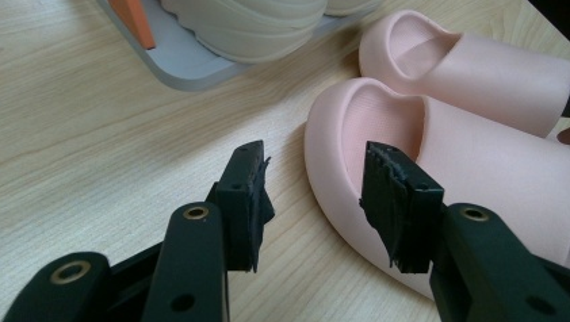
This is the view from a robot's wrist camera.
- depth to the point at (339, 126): 16.1 cm
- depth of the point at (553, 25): 43.8 cm
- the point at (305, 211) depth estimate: 17.7 cm
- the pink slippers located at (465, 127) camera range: 15.7 cm
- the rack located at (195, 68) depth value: 17.9 cm
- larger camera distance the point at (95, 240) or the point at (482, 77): The point at (482, 77)
